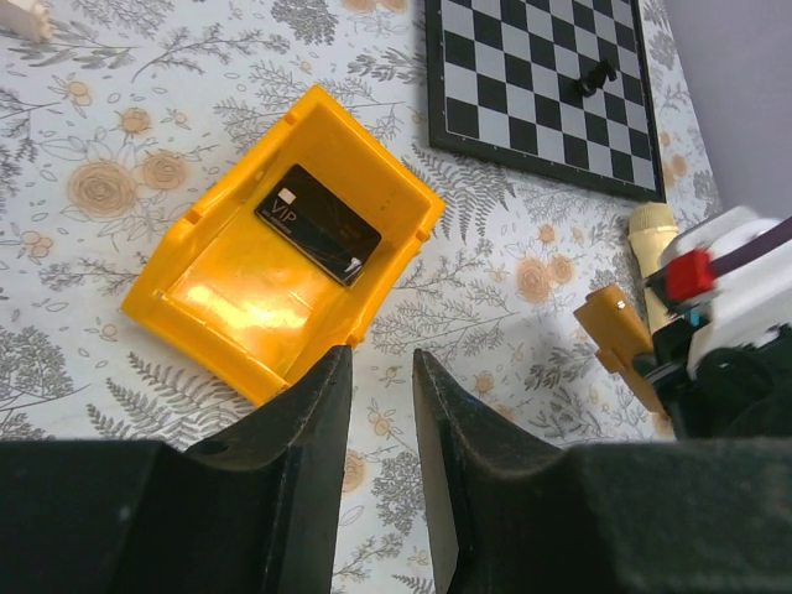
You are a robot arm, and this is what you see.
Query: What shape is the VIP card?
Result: The VIP card is a rectangle.
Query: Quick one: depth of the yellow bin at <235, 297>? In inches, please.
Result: 13.4
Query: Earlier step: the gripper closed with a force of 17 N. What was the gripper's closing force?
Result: 17 N
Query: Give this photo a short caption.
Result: Gripper above a floral tablecloth with a bin and chessboard
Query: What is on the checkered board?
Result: A small black piece
